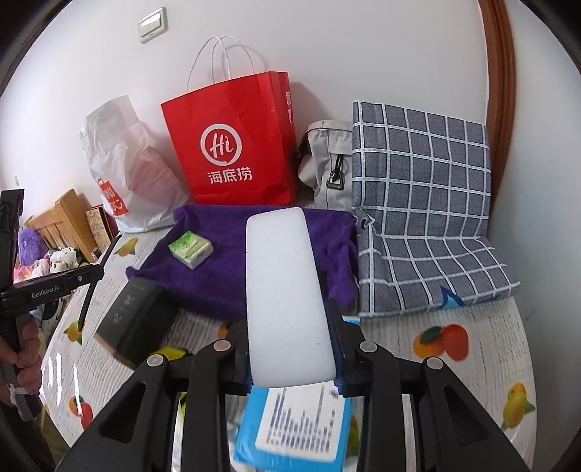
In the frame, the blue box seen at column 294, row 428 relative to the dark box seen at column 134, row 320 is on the right.
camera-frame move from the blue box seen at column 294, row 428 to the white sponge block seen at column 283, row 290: 0.4 centimetres to the left, 12.5 centimetres up and 4.6 centimetres back
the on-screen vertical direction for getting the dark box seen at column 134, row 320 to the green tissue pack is up
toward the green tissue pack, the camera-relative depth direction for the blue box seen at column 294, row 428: farther
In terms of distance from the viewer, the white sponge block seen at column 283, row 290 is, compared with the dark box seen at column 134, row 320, closer.
